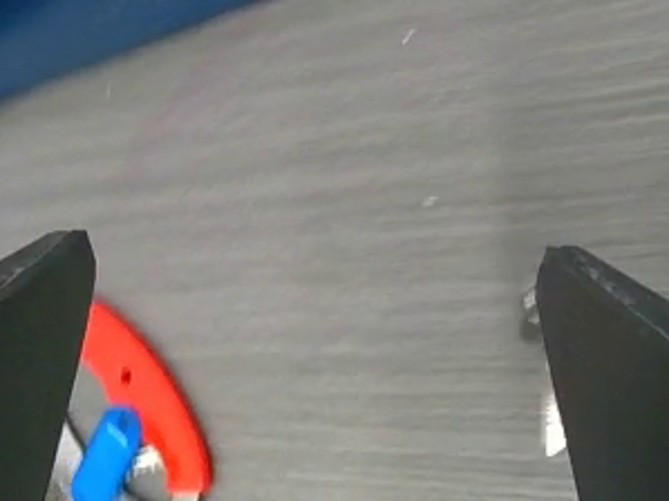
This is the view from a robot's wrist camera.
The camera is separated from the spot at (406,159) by thirty-two centimetres.
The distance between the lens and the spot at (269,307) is thirty-five centimetres.
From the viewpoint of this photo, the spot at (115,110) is forty centimetres away.
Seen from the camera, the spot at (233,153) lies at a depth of thirty-six centimetres.
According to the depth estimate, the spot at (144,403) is thirty-seven centimetres from the camera.
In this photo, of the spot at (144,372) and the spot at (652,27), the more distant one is the spot at (144,372).
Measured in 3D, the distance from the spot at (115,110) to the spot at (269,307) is thirteen centimetres.
